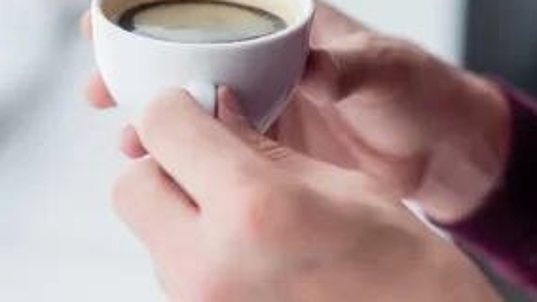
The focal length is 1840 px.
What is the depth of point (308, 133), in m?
0.911
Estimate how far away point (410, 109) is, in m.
0.863
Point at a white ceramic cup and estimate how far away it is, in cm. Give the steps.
Pixel: (202, 61)
Edge pixels: (93, 35), (306, 46)
Apparent span = √((306 - 93)² + (46 - 35)²) = 213 px
True span ≈ 8.1 cm
Depth = focal length · true span / apparent span = 1840 · 8.1 / 213 = 70.0 cm
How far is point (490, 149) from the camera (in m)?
0.909
